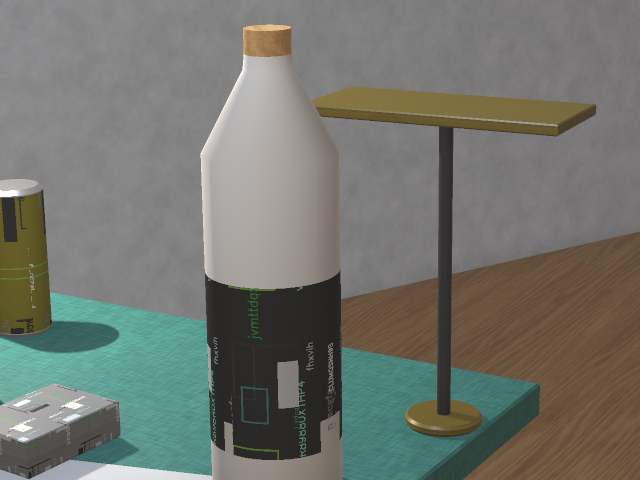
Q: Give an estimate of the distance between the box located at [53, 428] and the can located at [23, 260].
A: approximately 0.287 metres
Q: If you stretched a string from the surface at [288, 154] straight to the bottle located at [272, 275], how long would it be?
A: approximately 0.076 metres
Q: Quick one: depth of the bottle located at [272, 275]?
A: approximately 0.912 metres
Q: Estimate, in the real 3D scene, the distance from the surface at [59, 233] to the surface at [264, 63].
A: approximately 2.647 metres
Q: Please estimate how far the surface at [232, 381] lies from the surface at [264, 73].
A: approximately 0.197 metres
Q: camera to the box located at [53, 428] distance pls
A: approximately 1.032 metres
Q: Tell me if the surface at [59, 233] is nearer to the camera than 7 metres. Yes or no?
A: yes
